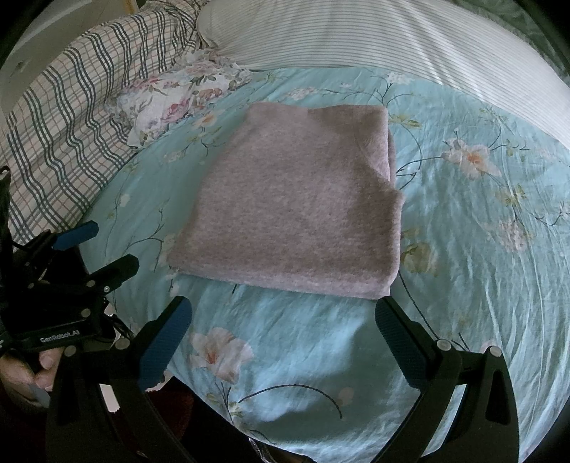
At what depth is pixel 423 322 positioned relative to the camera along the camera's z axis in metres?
0.136

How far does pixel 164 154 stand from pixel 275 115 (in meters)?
0.288

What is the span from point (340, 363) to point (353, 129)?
0.862ft

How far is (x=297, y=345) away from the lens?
15.9cm

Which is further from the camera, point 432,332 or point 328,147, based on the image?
point 328,147

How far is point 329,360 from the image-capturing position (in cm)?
14.9

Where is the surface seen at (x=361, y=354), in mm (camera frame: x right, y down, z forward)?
(62, 93, 144)

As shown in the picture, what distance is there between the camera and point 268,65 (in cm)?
52.7

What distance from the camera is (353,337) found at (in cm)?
15.5

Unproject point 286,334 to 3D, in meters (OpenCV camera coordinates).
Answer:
(0.004, 0.081, 0.165)

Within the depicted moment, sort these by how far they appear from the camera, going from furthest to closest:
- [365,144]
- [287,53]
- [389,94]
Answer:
[287,53] → [389,94] → [365,144]

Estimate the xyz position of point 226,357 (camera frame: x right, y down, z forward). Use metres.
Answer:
(-0.047, 0.105, 0.163)

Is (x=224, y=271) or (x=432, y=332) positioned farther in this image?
(x=224, y=271)

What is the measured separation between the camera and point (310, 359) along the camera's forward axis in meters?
0.152

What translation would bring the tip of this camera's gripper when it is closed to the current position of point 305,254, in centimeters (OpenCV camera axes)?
(1.8, -2.1, 4.8)

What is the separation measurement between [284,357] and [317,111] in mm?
342

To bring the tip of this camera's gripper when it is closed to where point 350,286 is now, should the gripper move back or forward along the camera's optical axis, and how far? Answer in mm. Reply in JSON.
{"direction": "forward", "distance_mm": 25}

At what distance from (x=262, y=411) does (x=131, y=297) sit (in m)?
0.207

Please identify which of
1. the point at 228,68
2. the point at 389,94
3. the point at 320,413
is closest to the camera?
the point at 320,413

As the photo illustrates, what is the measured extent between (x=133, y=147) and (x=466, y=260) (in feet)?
2.384

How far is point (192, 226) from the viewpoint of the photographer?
8.46 inches

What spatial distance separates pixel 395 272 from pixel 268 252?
0.340ft

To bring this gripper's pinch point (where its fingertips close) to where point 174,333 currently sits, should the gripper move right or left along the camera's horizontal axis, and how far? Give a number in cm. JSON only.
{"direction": "left", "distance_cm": 5.0}

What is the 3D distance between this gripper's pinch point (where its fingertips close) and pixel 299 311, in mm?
54

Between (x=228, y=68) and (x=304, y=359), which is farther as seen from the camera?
(x=228, y=68)

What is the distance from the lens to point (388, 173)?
0.191 meters

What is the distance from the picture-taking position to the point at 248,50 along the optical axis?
50.4cm
